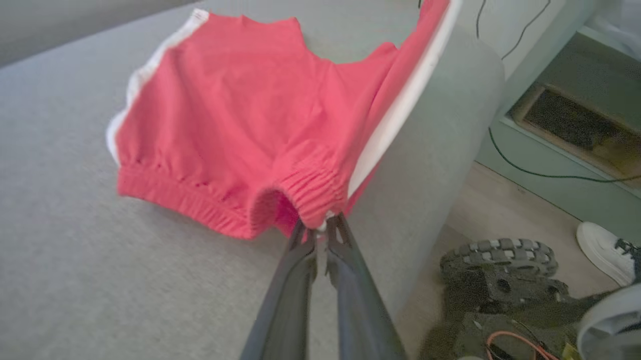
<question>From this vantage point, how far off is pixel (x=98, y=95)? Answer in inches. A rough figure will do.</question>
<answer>Close to 9 in.</answer>
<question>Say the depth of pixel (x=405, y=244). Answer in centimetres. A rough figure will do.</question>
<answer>About 22 cm.</answer>
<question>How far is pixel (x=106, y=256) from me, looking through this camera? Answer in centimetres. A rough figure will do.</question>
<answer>16 cm, roughly.</answer>
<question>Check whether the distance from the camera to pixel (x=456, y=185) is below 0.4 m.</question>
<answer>yes</answer>
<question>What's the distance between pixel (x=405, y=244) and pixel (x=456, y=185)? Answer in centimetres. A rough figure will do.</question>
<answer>The distance is about 11 cm.</answer>
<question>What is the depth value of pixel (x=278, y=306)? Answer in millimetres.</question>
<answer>Maybe 62 mm.</answer>
